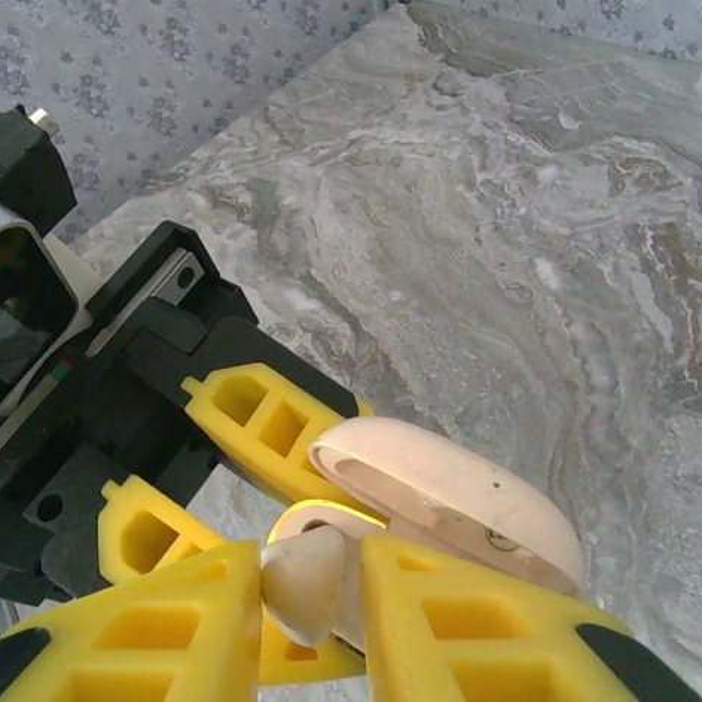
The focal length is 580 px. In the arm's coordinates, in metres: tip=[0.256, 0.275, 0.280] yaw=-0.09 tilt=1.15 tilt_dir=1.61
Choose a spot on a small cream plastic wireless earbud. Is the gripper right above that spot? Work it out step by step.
Small cream plastic wireless earbud: pixel (302, 591)
Where the gripper would land: (313, 565)
Offset right in the image ≈ -0.002 m
Offset up in the image ≈ -0.004 m
Image right, in the arm's axes = (cos(yaw), sin(yaw)) = (cos(-0.09), sin(-0.09)) = (0.996, -0.090)
Image up, in the arm's axes = (-sin(yaw), cos(yaw)) = (0.090, 0.996)
Move = offset right × image right + offset up × image up = -0.002 × (0.996, -0.090) + (-0.004) × (0.090, 0.996) = (-0.002, -0.004) m
Target = tip + move = (0.256, 0.275) + (-0.002, -0.004) = (0.254, 0.271) m
Length of the move = √((-0.002)² + (-0.004)²) = 0.004 m
Lined up (within 0.02 m)? 0.004 < 0.02, so yes
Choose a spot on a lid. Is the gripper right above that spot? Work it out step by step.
Lid: pixel (454, 494)
Where the gripper would land: (313, 565)
Offset right in the image ≈ 0.023 m
Offset up in the image ≈ 0.011 m
Image right, in the arm's axes = (cos(yaw), sin(yaw)) = (cos(-0.09), sin(-0.09)) = (0.996, -0.090)
Image up, in the arm's axes = (-sin(yaw), cos(yaw)) = (0.090, 0.996)
Move = offset right × image right + offset up × image up = 0.023 × (0.996, -0.090) + 0.011 × (0.090, 0.996) = (0.024, 0.009) m
Target = tip + move = (0.256, 0.275) + (0.024, 0.009) = (0.280, 0.284) m
Length of the move = √(0.024² + 0.009²) = 0.026 m
Lined up (within 0.02 m)? 0.026 ≥ 0.02, so no
